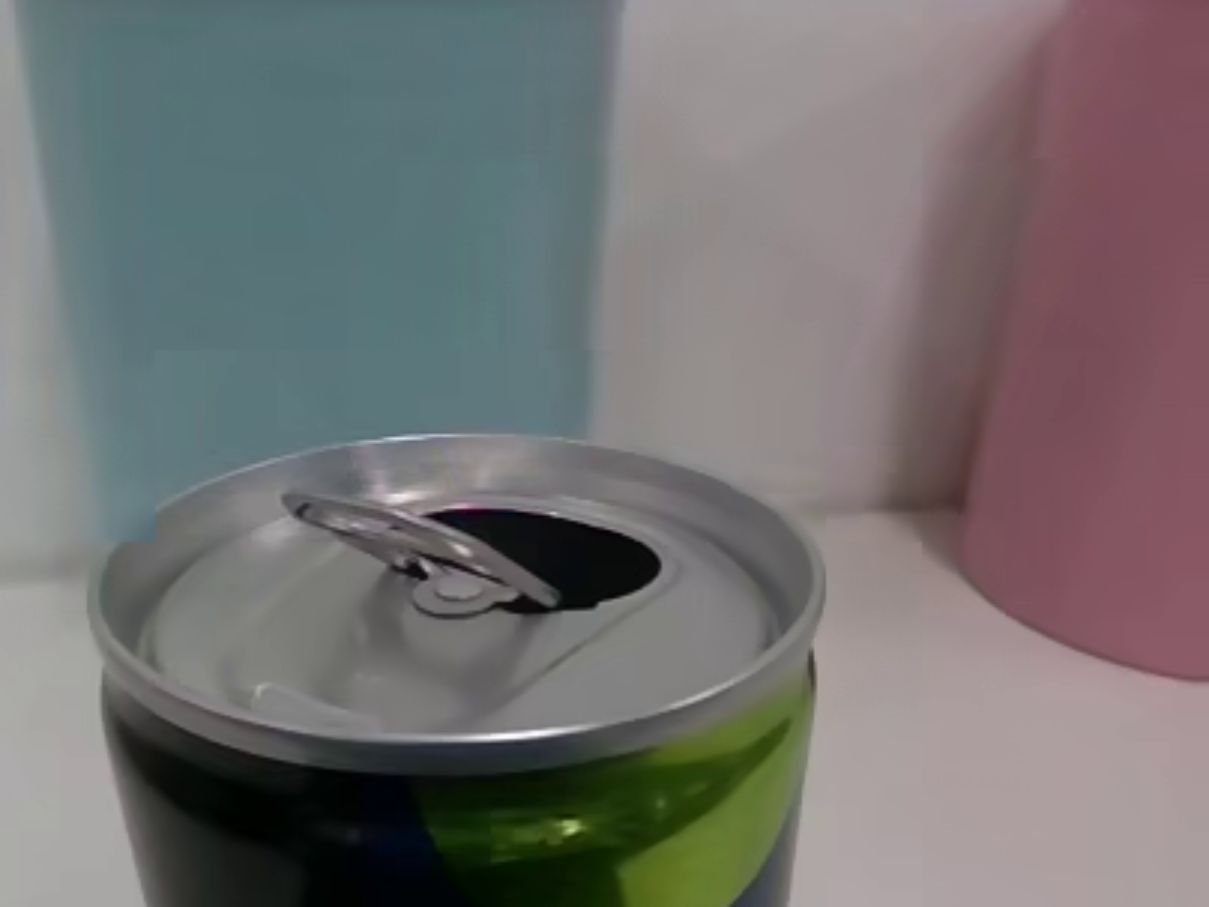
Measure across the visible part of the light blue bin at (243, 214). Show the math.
Real size ≈ 13.7 cm
Opposite edges: (58, 249), (597, 249)
Size in pixels = 597 - 58 = 539 px
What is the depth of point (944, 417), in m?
0.496
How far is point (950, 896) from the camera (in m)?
0.311
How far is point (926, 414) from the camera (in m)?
0.494
